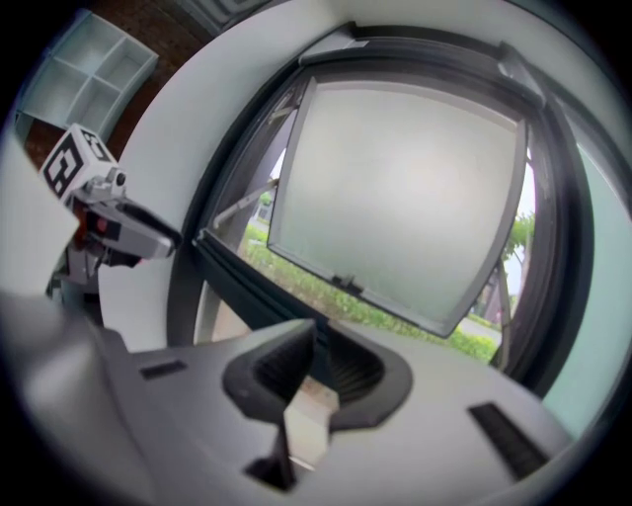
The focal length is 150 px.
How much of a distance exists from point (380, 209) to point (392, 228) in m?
0.073

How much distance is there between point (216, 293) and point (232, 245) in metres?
0.290

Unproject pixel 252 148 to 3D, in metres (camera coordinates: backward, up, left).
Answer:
(-0.412, 0.333, 0.222)

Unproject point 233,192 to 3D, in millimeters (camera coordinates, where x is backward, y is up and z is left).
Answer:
(-447, 195, 293)

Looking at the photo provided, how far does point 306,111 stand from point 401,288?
0.769 meters

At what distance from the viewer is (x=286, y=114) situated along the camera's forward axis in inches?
17.66

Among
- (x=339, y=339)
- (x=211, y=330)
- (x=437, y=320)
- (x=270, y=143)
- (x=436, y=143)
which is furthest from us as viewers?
(x=211, y=330)

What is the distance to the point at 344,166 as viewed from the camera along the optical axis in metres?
0.474

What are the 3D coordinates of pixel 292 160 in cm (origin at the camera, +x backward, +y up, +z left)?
(-55.7, 36.7, 11.1)

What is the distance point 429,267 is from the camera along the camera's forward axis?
1.323 ft

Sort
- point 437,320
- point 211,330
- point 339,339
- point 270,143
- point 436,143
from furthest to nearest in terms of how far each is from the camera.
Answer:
point 211,330
point 270,143
point 437,320
point 436,143
point 339,339

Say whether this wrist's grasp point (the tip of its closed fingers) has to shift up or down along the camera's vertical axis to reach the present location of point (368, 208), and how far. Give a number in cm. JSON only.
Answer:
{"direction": "up", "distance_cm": 18.9}

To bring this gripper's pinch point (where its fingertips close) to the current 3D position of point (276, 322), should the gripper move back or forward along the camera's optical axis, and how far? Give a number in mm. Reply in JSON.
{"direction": "forward", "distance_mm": 134}

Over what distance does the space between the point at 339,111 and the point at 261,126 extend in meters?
0.291

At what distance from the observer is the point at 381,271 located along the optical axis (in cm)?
47.6

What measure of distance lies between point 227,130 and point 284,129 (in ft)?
0.759

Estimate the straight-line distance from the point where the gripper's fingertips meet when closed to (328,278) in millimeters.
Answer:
443

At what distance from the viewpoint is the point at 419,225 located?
40.1cm

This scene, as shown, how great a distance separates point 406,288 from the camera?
0.444m

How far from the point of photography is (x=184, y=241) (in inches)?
14.54

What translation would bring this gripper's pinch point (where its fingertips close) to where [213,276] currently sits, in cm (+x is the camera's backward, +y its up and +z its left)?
(-23.0, -1.7, 26.8)

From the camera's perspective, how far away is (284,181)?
0.576 meters

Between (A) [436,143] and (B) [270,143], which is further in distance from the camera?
(B) [270,143]

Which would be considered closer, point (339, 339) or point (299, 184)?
point (339, 339)

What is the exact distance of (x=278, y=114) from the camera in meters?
0.416

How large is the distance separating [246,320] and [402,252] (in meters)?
0.471

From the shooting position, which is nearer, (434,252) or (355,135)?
(434,252)
